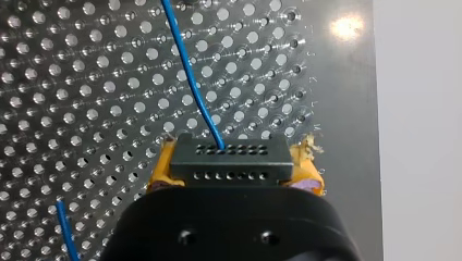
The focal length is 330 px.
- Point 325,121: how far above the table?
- 0.0 cm.
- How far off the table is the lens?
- 26.6 cm.
